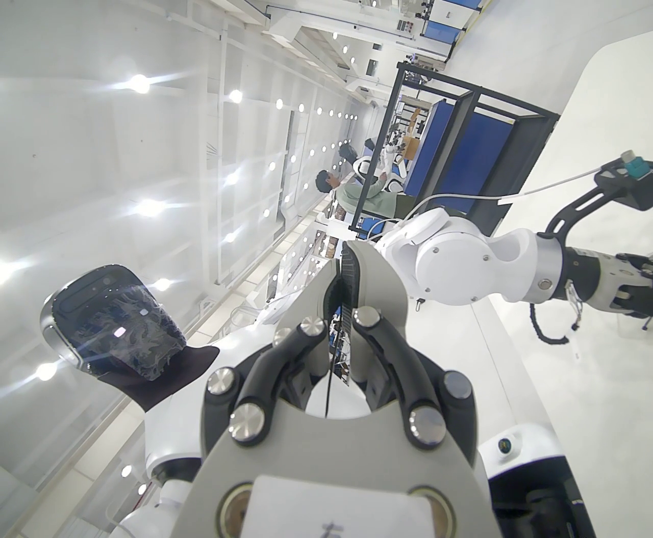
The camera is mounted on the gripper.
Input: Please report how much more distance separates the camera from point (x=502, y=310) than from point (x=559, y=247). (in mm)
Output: 324
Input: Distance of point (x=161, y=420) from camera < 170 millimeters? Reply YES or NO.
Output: NO.
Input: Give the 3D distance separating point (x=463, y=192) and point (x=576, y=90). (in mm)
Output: 1149
